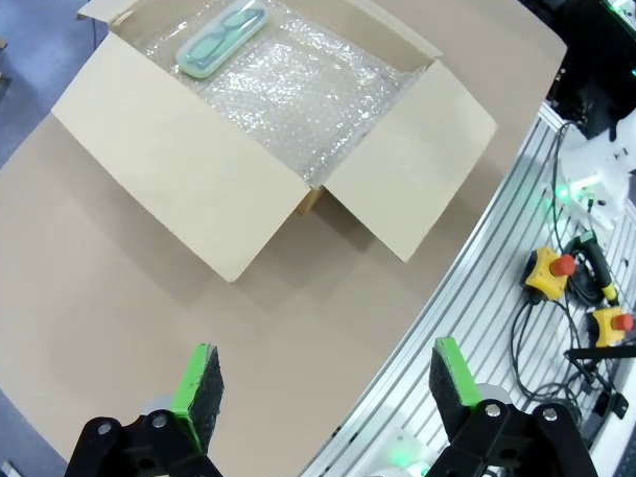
In this picture, how far from the camera is pixel (265, 26)? Reply in plain English. Measured from the camera, pixel (265, 26) is 51.9 centimeters away.
depth from camera for pixel (400, 423)
Reply in plain English. Measured from the camera, pixel (400, 423) is 57.5 centimeters away.
Looking at this photo, what's the depth of pixel (532, 130)? Reply in plain English. Pixel (532, 130) has a depth from the camera of 77.7 centimeters.
Report the depth value at pixel (342, 239). Reply in plain English. The photo places pixel (342, 239) at a depth of 47.9 centimeters.
How far from the camera would you say pixel (297, 158) is? Reply in plain English. The camera is separated from pixel (297, 158) by 48.2 centimeters.
How far into the scene is pixel (42, 166), counting from the camera? Reply in plain English. The estimated depth of pixel (42, 166) from the camera is 43.0 centimeters.
Please tell me the depth of pixel (278, 74) as seen from the camera. Reply in plain English. Pixel (278, 74) sits 50.6 centimeters from the camera.
